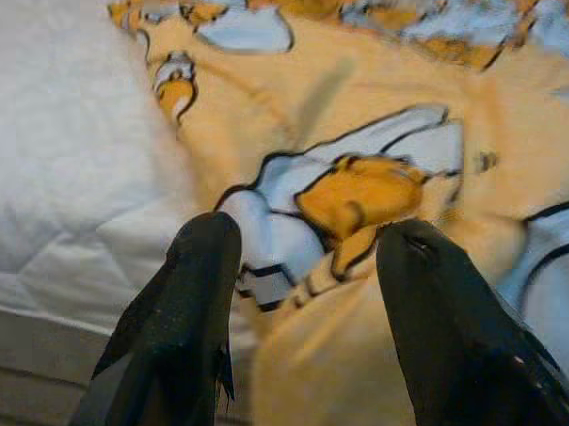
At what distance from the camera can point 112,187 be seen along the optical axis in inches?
15.85

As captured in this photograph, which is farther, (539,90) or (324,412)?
(539,90)

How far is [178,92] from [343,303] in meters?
0.273

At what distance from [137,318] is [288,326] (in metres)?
0.234

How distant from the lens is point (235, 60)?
469mm

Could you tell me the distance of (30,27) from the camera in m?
0.734

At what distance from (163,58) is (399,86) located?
11.12 inches

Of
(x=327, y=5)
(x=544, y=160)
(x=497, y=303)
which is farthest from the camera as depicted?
(x=327, y=5)

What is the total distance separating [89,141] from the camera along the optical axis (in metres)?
0.450

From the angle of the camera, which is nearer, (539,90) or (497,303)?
(497,303)

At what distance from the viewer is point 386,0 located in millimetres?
750

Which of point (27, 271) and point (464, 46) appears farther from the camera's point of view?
point (464, 46)

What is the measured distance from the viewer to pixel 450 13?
0.683m

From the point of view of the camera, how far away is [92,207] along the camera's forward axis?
15.47 inches

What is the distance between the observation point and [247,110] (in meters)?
0.396

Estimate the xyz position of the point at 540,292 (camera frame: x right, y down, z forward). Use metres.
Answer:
(0.183, 0.057, 0.296)

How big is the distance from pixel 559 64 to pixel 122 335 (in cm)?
63.5

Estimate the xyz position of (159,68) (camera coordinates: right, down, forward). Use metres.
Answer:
(-0.150, -0.174, 0.485)

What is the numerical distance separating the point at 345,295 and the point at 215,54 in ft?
1.098

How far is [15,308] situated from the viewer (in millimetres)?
435

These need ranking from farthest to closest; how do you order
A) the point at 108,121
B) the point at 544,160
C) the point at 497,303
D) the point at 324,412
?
the point at 108,121, the point at 544,160, the point at 324,412, the point at 497,303

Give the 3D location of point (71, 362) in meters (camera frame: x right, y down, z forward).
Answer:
(-0.267, 0.188, 0.508)
